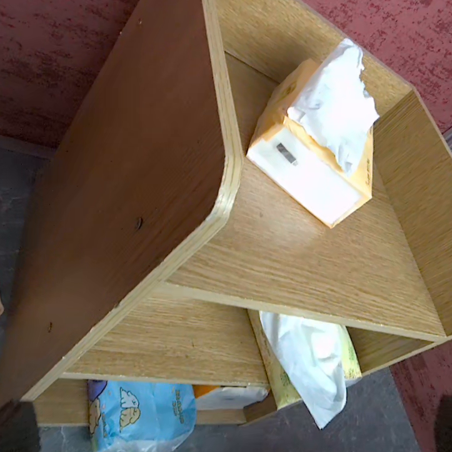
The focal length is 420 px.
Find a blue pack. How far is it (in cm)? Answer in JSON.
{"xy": [140, 415], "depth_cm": 44.3}
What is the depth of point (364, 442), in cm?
70.7
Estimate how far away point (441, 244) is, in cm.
42.0
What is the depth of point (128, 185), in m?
0.278
